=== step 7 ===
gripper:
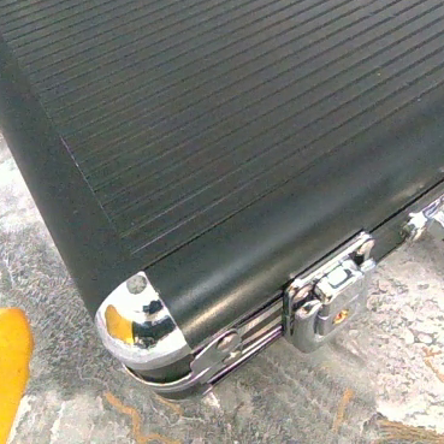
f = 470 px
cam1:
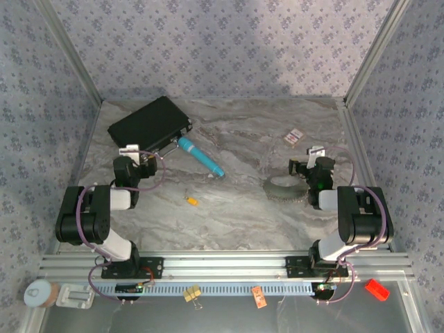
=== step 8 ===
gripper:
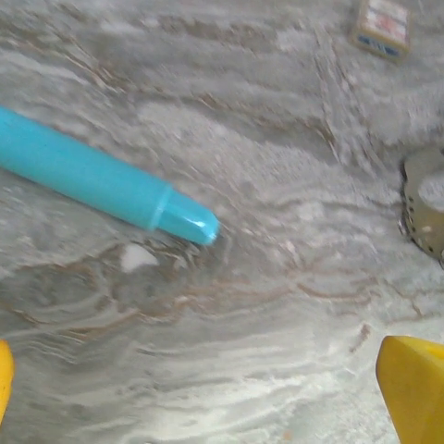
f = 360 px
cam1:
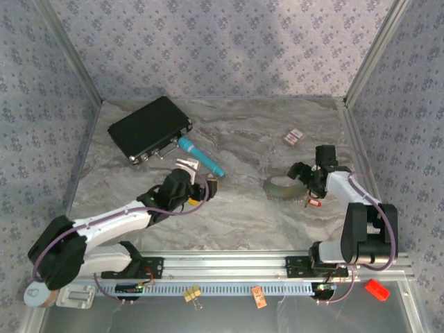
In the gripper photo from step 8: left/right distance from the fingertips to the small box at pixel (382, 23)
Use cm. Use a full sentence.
The off-center distance of the small box at pixel (382, 23) from the gripper centerline is 20.4 cm right.
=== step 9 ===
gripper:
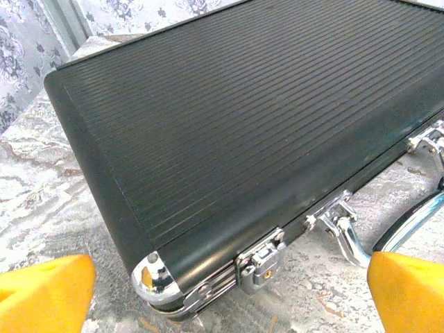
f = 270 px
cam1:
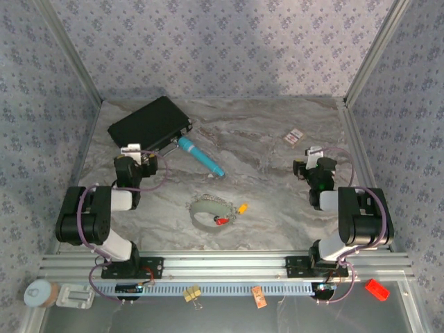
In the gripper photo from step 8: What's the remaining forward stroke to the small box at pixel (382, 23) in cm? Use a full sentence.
For the fingertips to be even with the small box at pixel (382, 23), the arm must advance 37.4 cm.
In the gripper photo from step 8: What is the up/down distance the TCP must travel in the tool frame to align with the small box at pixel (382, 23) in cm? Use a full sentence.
In the end effector frame, the vertical misalignment between the approach axis and the small box at pixel (382, 23) is 9.8 cm up.
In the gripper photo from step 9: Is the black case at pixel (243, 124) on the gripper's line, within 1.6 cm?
no
